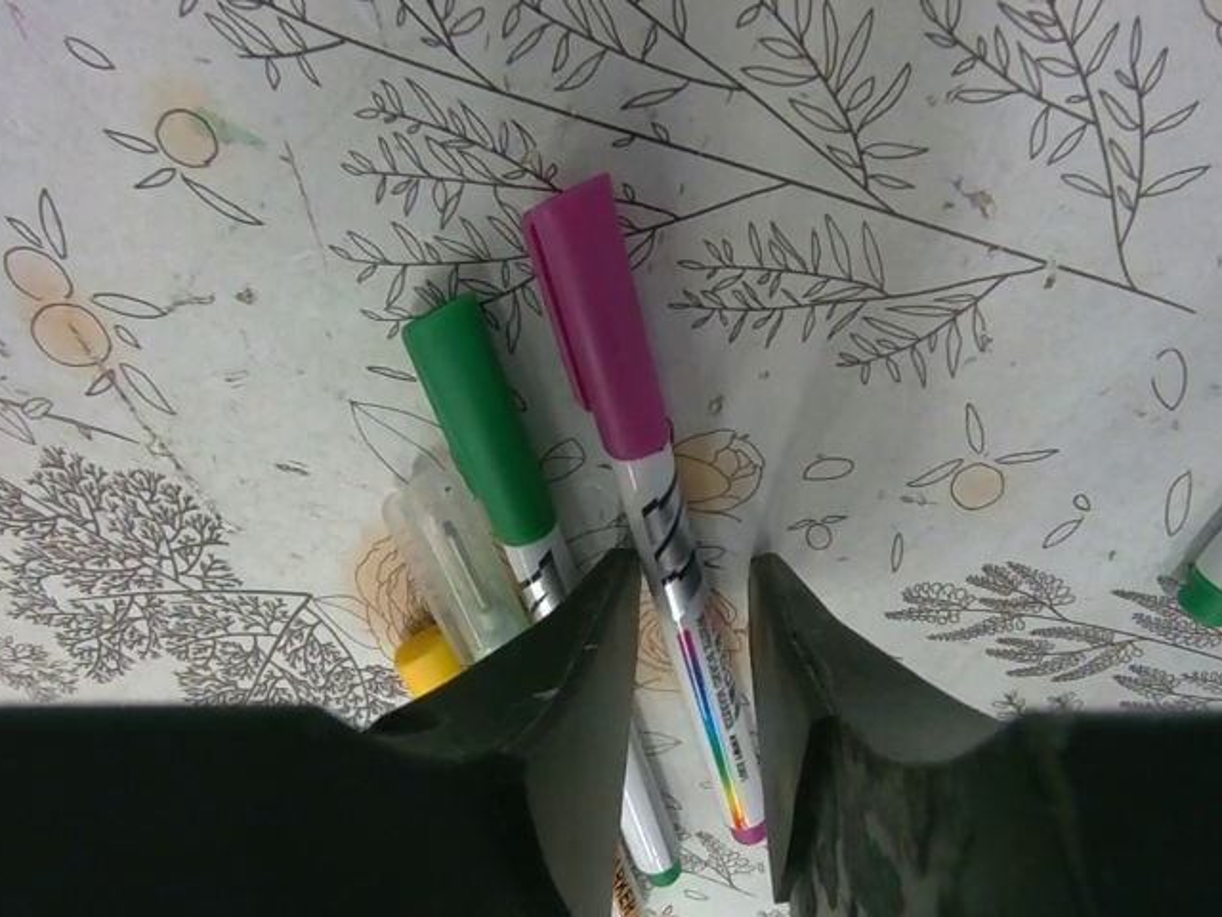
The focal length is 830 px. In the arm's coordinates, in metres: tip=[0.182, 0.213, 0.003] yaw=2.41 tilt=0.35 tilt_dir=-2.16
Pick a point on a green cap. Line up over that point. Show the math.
Green cap: at (443, 335)
Going straight down, the gripper lands at: (692, 569)
Gap right in the picture ≈ -0.034 m
Gap up in the picture ≈ 0.049 m
Picture right, in the arm's axes = (cos(yaw), sin(yaw)) = (cos(2.41), sin(2.41)) = (-0.744, 0.668)
Picture up, in the arm's axes = (-sin(yaw), cos(yaw)) = (-0.668, -0.744)
Move = gap right × picture right + gap up × picture up = -0.034 × (-0.744, 0.668) + 0.049 × (-0.668, -0.744) = (-0.007, -0.059) m
New position = tip + move = (0.182, 0.213) + (-0.007, -0.059) = (0.175, 0.154) m
Distance to move = √((-0.007)² + (-0.059)²) = 0.059 m
Lined up already (within 0.02 m)? 0.059 ≥ 0.02, so no
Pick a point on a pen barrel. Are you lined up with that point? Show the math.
Pen barrel: at (657, 520)
Going straight down, the gripper lands at: (692, 569)
Gap right in the picture ≈ -0.006 m
Gap up in the picture ≈ 0.014 m
Picture right, in the arm's axes = (cos(yaw), sin(yaw)) = (cos(2.41), sin(2.41)) = (-0.744, 0.668)
Picture up, in the arm's axes = (-sin(yaw), cos(yaw)) = (-0.668, -0.744)
Move = gap right × picture right + gap up × picture up = -0.006 × (-0.744, 0.668) + 0.014 × (-0.668, -0.744) = (-0.005, -0.014) m
New position = tip + move = (0.182, 0.213) + (-0.005, -0.014) = (0.177, 0.199) m
Distance to move = √((-0.005)² + (-0.014)²) = 0.015 m
Lined up (within 0.02 m)? 0.015 < 0.02, so yes
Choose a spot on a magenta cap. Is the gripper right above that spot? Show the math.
Magenta cap: at (573, 224)
Going straight down, the gripper lands at: (692, 569)
Gap right in the picture ≈ -0.015 m
Gap up in the picture ≈ 0.063 m
Picture right, in the arm's axes = (cos(yaw), sin(yaw)) = (cos(2.41), sin(2.41)) = (-0.744, 0.668)
Picture up, in the arm's axes = (-sin(yaw), cos(yaw)) = (-0.668, -0.744)
Move = gap right × picture right + gap up × picture up = -0.015 × (-0.744, 0.668) + 0.063 × (-0.668, -0.744) = (-0.031, -0.057) m
New position = tip + move = (0.182, 0.213) + (-0.031, -0.057) = (0.151, 0.156) m
Distance to move = √((-0.031)² + (-0.057)²) = 0.065 m
Lined up (within 0.02 m)? 0.065 ≥ 0.02, so no
